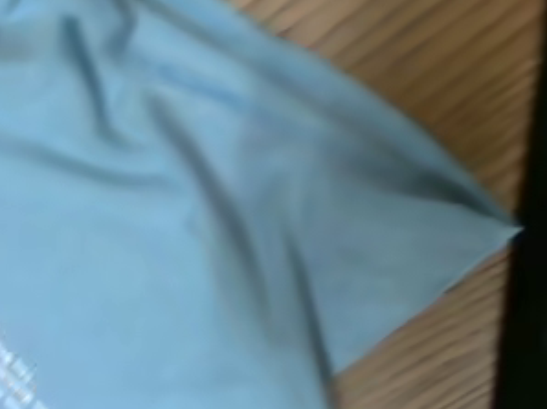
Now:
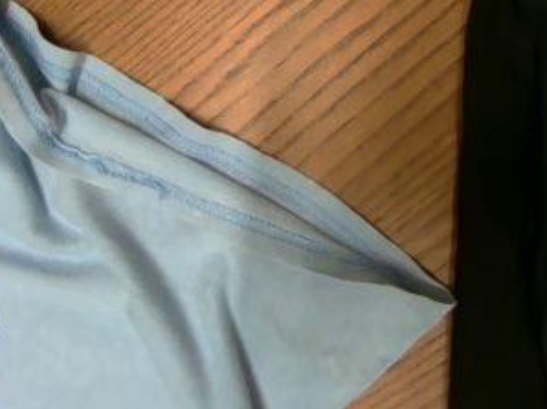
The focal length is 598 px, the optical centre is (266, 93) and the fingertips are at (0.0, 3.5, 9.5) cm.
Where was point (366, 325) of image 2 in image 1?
[427, 246]
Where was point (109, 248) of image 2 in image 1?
[172, 158]
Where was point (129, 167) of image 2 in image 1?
[197, 77]
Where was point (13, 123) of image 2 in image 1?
[82, 26]
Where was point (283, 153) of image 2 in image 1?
[355, 70]
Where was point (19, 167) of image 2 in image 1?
[82, 72]
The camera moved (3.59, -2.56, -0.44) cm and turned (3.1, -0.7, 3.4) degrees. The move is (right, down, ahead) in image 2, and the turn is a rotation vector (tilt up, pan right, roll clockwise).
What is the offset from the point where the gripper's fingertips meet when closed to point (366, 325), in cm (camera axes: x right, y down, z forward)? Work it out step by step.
In image 1: (427, 246)
Lens distortion: small
With the camera's turn undone = (427, 246) rotated by (-3.1, 0.7, -3.4) degrees = (447, 271)
Shift in x = 447 - 366 = 81 px
Pixels from centre = 447 - 266 = 181 px
Depth = (focal length × move right - pixels from centre × move ahead) / shift = (598 × 3.59 - 181 × (-0.44)) / 81 = (2146.82 - (-79.64)) / 81 = 2226.46 / 81 = 27.5 cm
Right of the camera ≈ 4.7 cm
Down from the camera ≈ 10.8 cm
Offset = (right, down, depth) - fingertips = (4.7, 10.8, 27.5) - (0.0, 3.5, 9.5) = (4.7, 7.3, 18.0) cm
Is that point where the fingertips would close? no
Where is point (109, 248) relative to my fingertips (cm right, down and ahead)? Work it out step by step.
In image 1: (172, 158)
Lens distortion: small
With the camera's turn undone = (172, 158) rotated by (-3.1, 0.7, -3.4) degrees = (184, 196)
Shift in x = 184 - 109 = 75 px
Pixels from centre = 184 - 266 = -82 px
Depth = (focal length × move right - pixels from centre × move ahead) / shift = (598 × 3.59 - (-82) × (-0.44)) / 75 = (2146.82 - 36.08) / 75 = 2110.74 / 75 = 28.1 cm
Right of the camera = (x - centre x) × depth / focal length = (109 - 266) × 28.1 / 598 = -7.4 cm
Down from the camera = (y - centre y) × depth / focal length = (248 - 93) × 28.1 / 598 = 7.3 cm
Offset = (right, down, depth) - fingertips = (-7.4, 7.3, 28.1) - (0.0, 3.5, 9.5) = (-7.4, 3.8, 18.6) cm
Is that point where the fingertips would close? no
